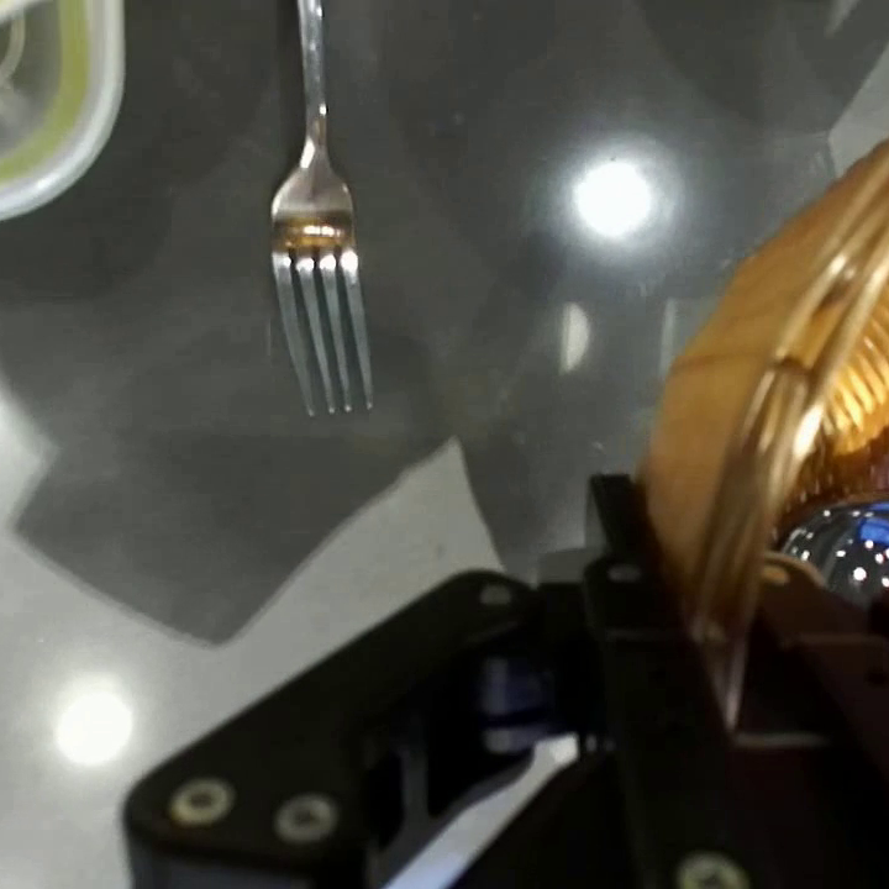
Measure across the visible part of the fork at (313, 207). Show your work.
Real size ≈ 2.4 cm
Edge pixels: (270, 213), (353, 203)
Size in pixels = √((353 - 270)² + (213 - 203)²) = 84 px
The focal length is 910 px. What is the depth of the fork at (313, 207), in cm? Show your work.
Distance = focal length × real size / size in pixels = 910 × 2.4 / 84 = 26.0 cm
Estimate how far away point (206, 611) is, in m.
0.290
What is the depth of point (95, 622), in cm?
27.5
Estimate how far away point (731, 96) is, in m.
0.318
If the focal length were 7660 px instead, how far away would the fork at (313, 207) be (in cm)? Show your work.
Distance = focal length × real size / size in pixels = 7660 × 2.4 / 84 = 218.9 cm
